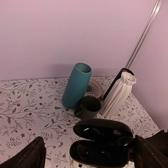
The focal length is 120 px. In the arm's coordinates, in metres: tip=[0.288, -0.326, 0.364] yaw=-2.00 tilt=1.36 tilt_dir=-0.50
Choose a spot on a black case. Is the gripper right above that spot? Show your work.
Black case: pixel (100, 143)
Where the gripper would land: (88, 144)
Gap right in the picture ~ 0.010 m
Gap up in the picture ~ 0.002 m
Picture right, in the arm's axes = (cos(yaw), sin(yaw)) = (cos(-2.00), sin(-2.00)) = (-0.416, -0.909)
Picture up, in the arm's axes = (-sin(yaw), cos(yaw)) = (0.909, -0.416)
Move = gap right * picture right + gap up * picture up = 0.010 * (-0.416, -0.909) + 0.002 * (0.909, -0.416) = (-0.002, -0.010) m
Goal = tip + move = (0.288, -0.326) + (-0.002, -0.010) = (0.286, -0.336) m
Length of the move = sqrt((-0.002)**2 + (-0.010)**2) = 0.010 m
Lined up (within 0.02 m)? 0.010 < 0.02, so yes
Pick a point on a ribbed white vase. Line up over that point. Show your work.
Ribbed white vase: pixel (120, 93)
Where the gripper would land: (88, 144)
Gap right in the picture ~ 0.196 m
Gap up in the picture ~ 0.311 m
Picture right, in the arm's axes = (cos(yaw), sin(yaw)) = (cos(-2.00), sin(-2.00)) = (-0.416, -0.909)
Picture up, in the arm's axes = (-sin(yaw), cos(yaw)) = (0.909, -0.416)
Move = gap right * picture right + gap up * picture up = 0.196 * (-0.416, -0.909) + 0.311 * (0.909, -0.416) = (0.201, -0.308) m
Goal = tip + move = (0.288, -0.326) + (0.201, -0.308) = (0.489, -0.634) m
Length of the move = sqrt(0.201**2 + (-0.308)**2) = 0.368 m
Lined up before moving (within 0.02 m)? 0.368 >= 0.02, so no
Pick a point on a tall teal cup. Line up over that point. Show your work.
Tall teal cup: pixel (76, 85)
Where the gripper would land: (88, 144)
Gap right in the picture ~ 0.020 m, after correcting for the viewing angle (in raw pixels, the point is left of the landing spot)
Gap up in the picture ~ 0.321 m
Picture right, in the arm's axes = (cos(yaw), sin(yaw)) = (cos(-2.00), sin(-2.00)) = (-0.416, -0.909)
Picture up, in the arm's axes = (-sin(yaw), cos(yaw)) = (0.909, -0.416)
Move = gap right * picture right + gap up * picture up = 0.020 * (-0.416, -0.909) + 0.321 * (0.909, -0.416) = (0.283, -0.152) m
Goal = tip + move = (0.288, -0.326) + (0.283, -0.152) = (0.571, -0.478) m
Length of the move = sqrt(0.283**2 + (-0.152)**2) = 0.321 m
Lined up before moving (within 0.02 m)? 0.321 >= 0.02, so no
